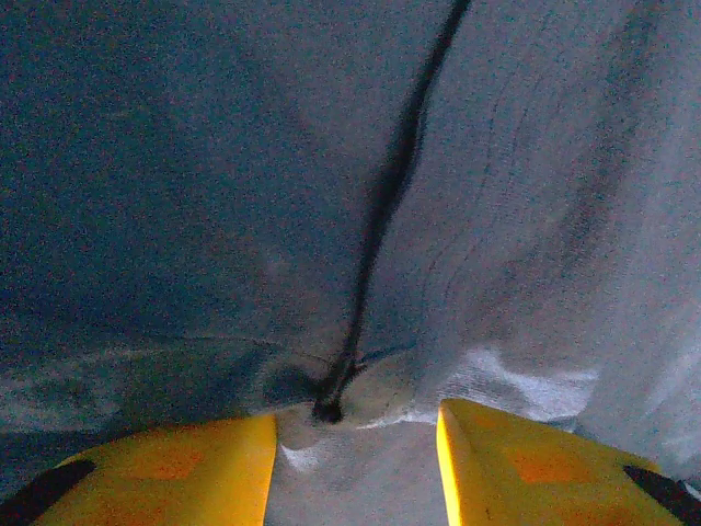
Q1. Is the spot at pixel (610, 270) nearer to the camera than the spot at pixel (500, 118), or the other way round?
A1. the spot at pixel (500, 118)

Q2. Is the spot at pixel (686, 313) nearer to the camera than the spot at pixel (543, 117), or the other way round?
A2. the spot at pixel (543, 117)

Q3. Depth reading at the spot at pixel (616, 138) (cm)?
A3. about 9.5cm

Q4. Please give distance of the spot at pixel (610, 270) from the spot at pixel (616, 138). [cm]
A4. about 4.0cm

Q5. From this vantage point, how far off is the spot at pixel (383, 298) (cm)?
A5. about 8.7cm

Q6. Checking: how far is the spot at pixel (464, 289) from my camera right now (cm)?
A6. about 9.8cm

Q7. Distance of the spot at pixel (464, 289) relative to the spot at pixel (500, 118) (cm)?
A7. about 3.9cm

